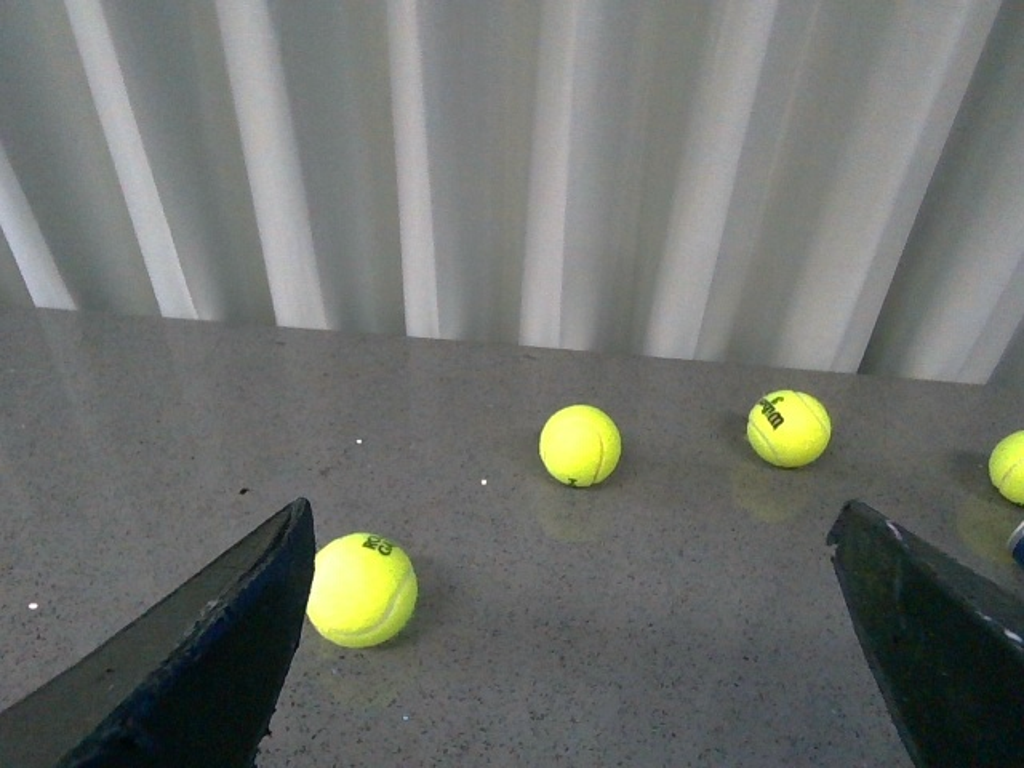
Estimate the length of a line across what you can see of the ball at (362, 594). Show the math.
Actual span: about 6.4 cm
Endpoints: (354, 647), (373, 535)
Span in the image = sqrt((373 - 354)^2 + (647 - 535)^2) = 114 px
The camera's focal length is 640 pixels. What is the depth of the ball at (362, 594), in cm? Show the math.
Depth = focal length * actual span / span in the image = 640 * 6.4 / 114 = 35.9 cm
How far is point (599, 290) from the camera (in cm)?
70.1
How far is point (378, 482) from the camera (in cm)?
52.0
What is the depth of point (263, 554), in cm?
8.3
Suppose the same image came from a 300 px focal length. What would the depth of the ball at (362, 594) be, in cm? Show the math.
Depth = focal length * actual span / span in the image = 300 * 6.4 / 114 = 16.8 cm
